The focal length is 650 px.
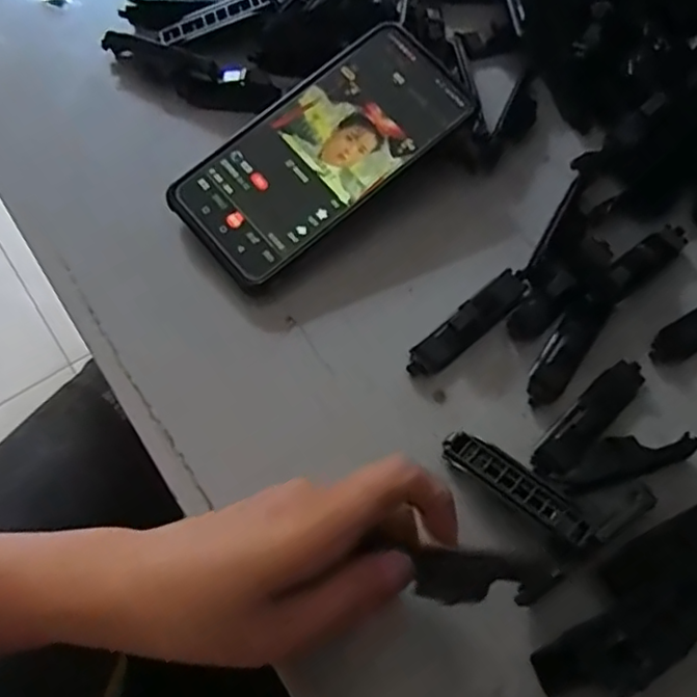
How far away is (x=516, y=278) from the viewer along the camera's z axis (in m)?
0.35

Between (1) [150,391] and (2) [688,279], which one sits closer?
(1) [150,391]

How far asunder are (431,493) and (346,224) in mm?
163

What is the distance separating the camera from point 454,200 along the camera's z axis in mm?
371

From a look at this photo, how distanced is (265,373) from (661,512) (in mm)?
201

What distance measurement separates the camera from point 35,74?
1.386ft

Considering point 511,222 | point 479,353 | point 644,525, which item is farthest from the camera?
point 511,222

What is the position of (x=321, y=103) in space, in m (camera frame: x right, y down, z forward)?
(-0.015, -0.139, 0.368)

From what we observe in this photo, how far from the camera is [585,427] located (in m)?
0.32

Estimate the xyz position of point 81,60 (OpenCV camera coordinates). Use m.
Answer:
(-0.173, -0.187, 0.423)

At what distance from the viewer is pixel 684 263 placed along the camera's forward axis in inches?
14.29

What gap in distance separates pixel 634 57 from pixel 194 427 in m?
0.34

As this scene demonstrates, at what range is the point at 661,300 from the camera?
0.35m

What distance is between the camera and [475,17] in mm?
437

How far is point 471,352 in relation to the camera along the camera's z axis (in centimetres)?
34.1

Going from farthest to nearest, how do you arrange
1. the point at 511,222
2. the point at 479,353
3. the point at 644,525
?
the point at 511,222
the point at 479,353
the point at 644,525

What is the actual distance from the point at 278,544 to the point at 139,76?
31.8cm

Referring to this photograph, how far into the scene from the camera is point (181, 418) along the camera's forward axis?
0.32 meters

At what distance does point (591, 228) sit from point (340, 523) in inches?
9.10

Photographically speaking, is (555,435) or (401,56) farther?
(401,56)

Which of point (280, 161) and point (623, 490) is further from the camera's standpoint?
point (280, 161)

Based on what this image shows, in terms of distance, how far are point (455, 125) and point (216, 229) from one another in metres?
0.14

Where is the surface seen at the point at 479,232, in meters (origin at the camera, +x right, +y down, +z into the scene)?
(0.075, -0.066, 0.371)
